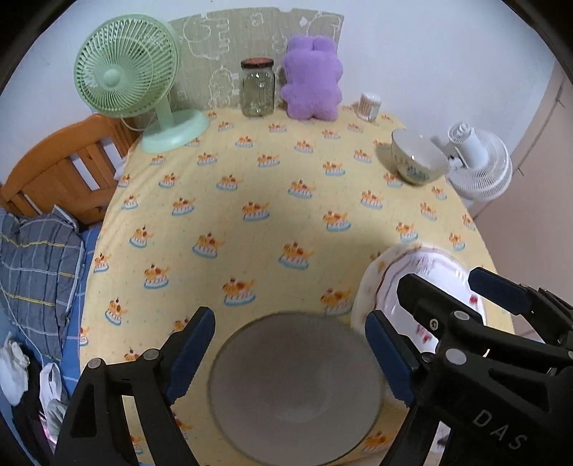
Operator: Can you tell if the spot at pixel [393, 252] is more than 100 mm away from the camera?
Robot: Yes.
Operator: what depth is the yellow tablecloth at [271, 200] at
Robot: 316 mm.
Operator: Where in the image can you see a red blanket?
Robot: Red blanket not visible.
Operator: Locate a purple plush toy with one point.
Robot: [311, 79]
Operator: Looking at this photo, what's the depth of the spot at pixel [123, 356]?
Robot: 192 mm.
